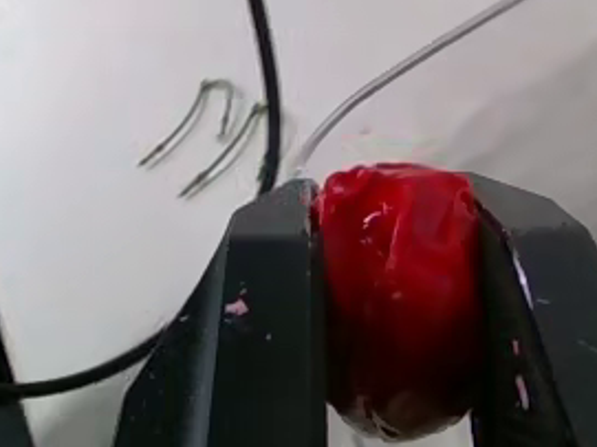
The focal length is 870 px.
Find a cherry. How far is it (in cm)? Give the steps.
Pixel: (395, 300)
Edge pixels: (397, 163), (403, 438)
Span in the image = √((403 − 397)² + (438 − 163)²) = 275 px
Real span ≈ 2.6 cm
Depth = focal length × real span ÷ span in the image = 870 × 2.6 ÷ 275 = 8.2 cm
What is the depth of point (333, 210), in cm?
8.4
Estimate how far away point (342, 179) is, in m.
0.086
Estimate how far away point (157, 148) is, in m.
0.392
